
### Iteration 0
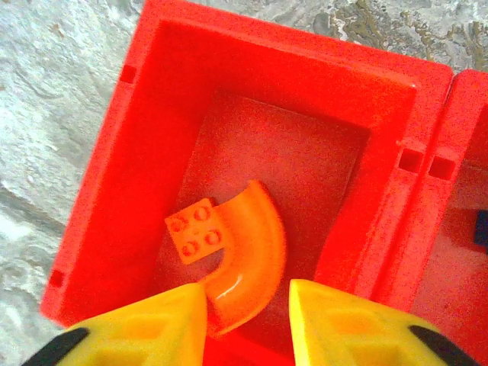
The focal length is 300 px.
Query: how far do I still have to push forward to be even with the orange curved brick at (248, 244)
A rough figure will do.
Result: 65 millimeters

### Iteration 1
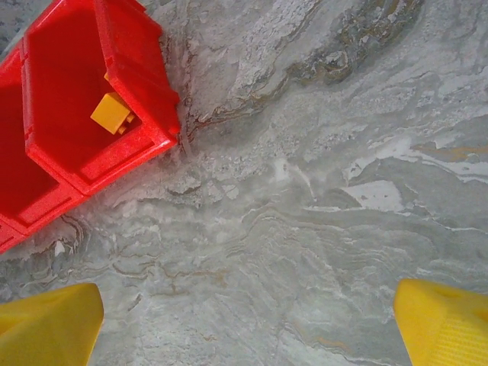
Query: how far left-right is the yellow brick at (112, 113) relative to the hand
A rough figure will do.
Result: 135 millimeters to the left
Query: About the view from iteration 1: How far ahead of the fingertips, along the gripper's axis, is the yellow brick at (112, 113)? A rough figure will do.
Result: 234 millimeters
